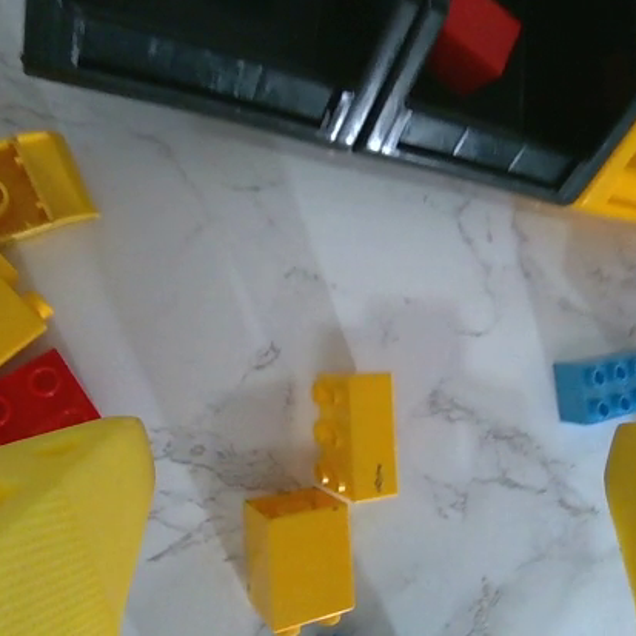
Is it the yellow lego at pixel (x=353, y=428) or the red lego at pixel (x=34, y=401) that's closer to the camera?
the red lego
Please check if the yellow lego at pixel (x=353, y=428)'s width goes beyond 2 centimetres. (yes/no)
yes
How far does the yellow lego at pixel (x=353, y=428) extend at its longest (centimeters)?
4.7 centimetres
